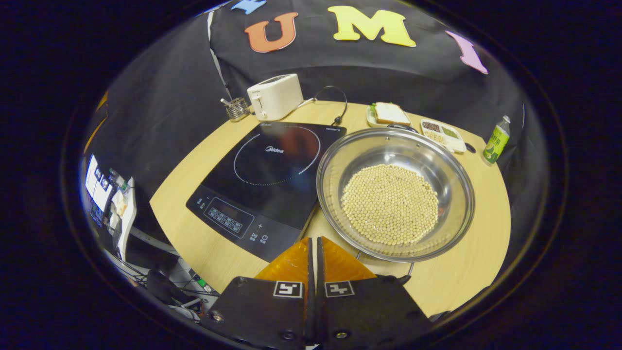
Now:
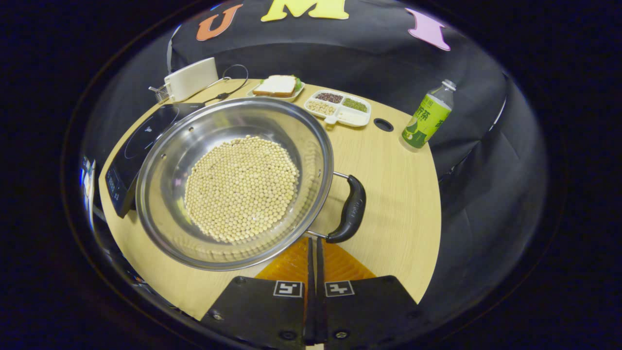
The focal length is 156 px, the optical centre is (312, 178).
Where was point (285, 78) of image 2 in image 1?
[390, 105]
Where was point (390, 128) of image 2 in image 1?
[474, 150]
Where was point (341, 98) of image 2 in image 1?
[438, 127]
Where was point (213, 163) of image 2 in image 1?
[406, 187]
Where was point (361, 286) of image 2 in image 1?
on the gripper
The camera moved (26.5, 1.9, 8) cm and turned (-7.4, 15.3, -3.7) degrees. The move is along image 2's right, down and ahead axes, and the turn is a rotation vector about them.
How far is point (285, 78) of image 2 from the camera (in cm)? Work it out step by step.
Match in image 1: (390, 105)
Lens distortion: too large to triangulate
Depth by eye ≈ 39.0 cm
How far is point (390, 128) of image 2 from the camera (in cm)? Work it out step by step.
Match in image 1: (474, 150)
Lens distortion: too large to triangulate
Depth by eye ≈ 34.5 cm
